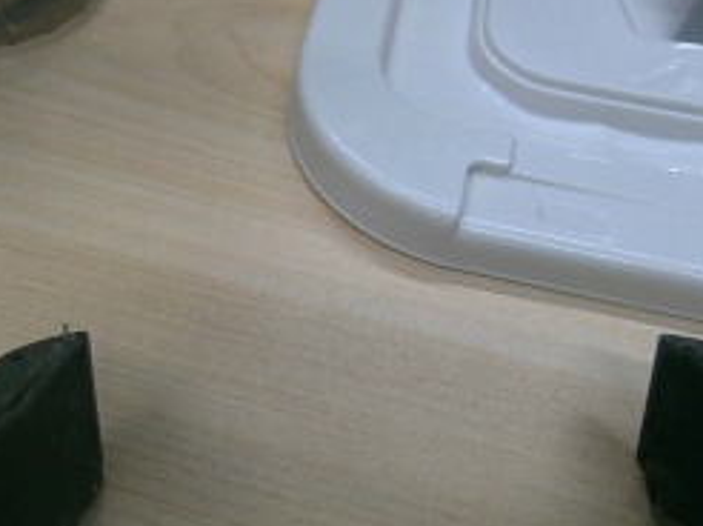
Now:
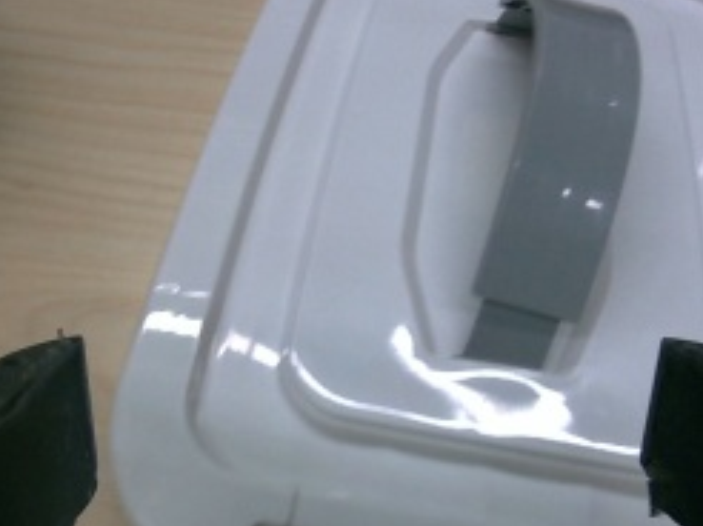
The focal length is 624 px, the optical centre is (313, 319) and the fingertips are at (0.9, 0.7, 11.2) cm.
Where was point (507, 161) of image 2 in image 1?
out of view
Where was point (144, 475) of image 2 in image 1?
[342, 110]
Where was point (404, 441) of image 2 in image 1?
[614, 110]
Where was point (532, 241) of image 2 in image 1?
out of view
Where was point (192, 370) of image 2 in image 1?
[385, 27]
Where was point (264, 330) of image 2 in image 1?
[451, 2]
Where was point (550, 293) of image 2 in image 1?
out of view
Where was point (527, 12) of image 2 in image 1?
out of view
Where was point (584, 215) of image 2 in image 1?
out of view
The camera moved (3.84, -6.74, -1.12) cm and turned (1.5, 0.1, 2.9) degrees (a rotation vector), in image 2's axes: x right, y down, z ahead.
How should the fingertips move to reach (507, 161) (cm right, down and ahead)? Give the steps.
Match in image 1: out of view, so can't triangulate
Depth by eye ≈ 17.4 cm
Right of the camera = (x - centre x) · depth / focal length = (507 - 313) · 17.4 / 624 = 5.4 cm
Down from the camera = (y - centre y) · depth / focal length = (161 - 319) · 17.4 / 624 = -4.4 cm
From the fingertips = (right, down, depth) - fingertips = (5.4, -4.4, 17.4) - (0.9, 0.7, 11.2) = (4.5, -5.1, 6.2) cm
Would closing now pinch that exact spot? no
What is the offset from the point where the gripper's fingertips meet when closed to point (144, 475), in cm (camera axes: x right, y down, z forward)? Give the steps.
Match in image 1: (342, 110)
Lens distortion: small
Corrected for the turn = (342, 110) rotated by (-1.5, -0.1, -2.9) degrees = (331, 127)
Disparity in y = 127 - 475 = -348 px
Pixels from centre = 127 - 319 = -192 px
Depth = (focal length · move down - pixels from centre · move ahead) / disparity = (624 · (-6.74) - (-192) · (-1.12)) / (-348) = (-4205.76 - 215.04) / (-348) = -4420.8 / (-348) = 12.7 cm
Right of the camera = (x - centre x) · depth / focal length = (144 - 313) · 12.7 / 624 = -3.4 cm
Down from the camera = (y - centre y) · depth / focal length = (475 - 319) · 12.7 / 624 = 3.2 cm
From the fingertips = (right, down, depth) - fingertips = (-3.4, 3.2, 12.7) - (0.9, 0.7, 11.2) = (-4.3, 2.5, 1.5) cm
Would closing now pinch that exact spot? no
